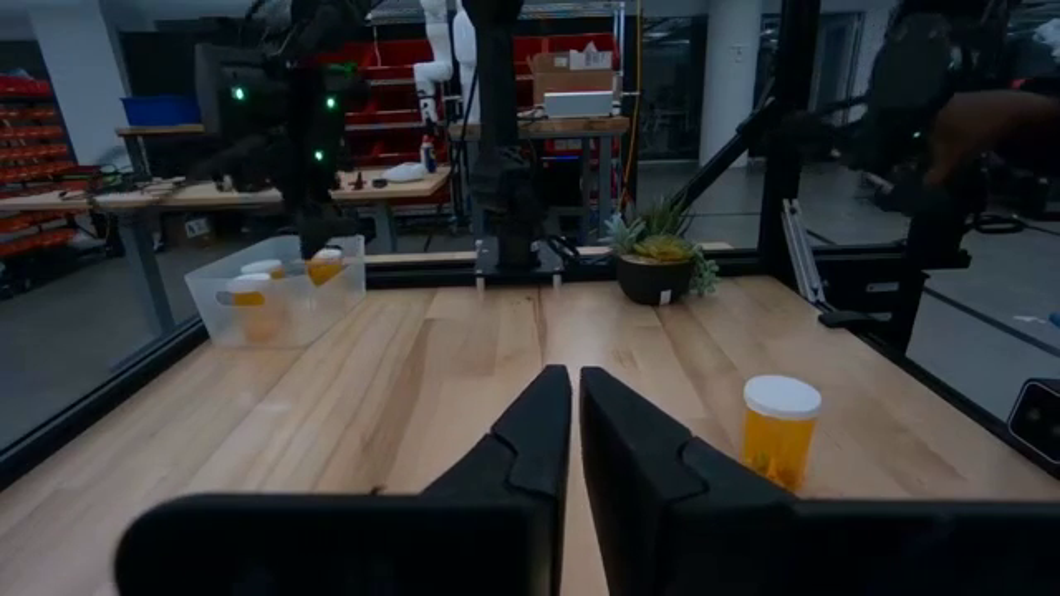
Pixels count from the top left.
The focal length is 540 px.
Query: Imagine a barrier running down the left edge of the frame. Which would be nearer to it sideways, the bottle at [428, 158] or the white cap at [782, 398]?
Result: the bottle
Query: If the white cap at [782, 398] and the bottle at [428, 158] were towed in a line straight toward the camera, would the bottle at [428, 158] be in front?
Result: no
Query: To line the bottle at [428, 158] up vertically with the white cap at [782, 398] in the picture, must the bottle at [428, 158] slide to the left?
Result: no
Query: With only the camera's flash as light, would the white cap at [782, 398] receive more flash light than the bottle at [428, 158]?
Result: yes
